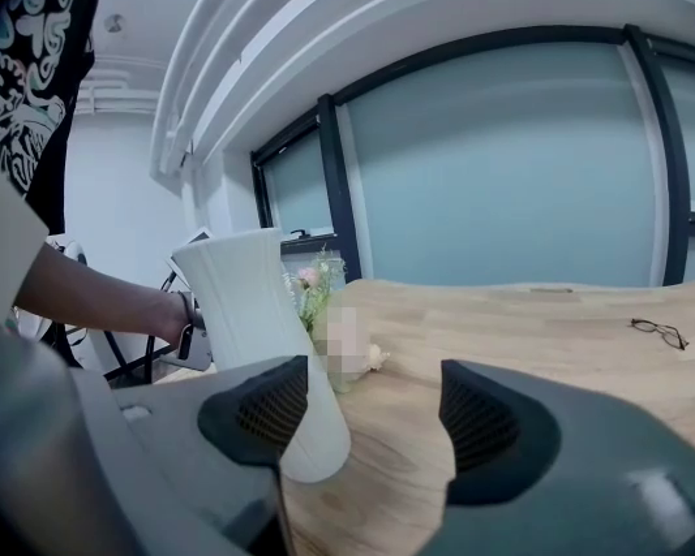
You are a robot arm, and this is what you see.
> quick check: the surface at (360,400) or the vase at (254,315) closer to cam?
The vase at (254,315)
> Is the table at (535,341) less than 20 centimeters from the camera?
No
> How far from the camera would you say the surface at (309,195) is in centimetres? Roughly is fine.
Around 133 centimeters
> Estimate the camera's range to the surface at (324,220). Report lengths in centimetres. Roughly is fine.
Around 131 centimeters
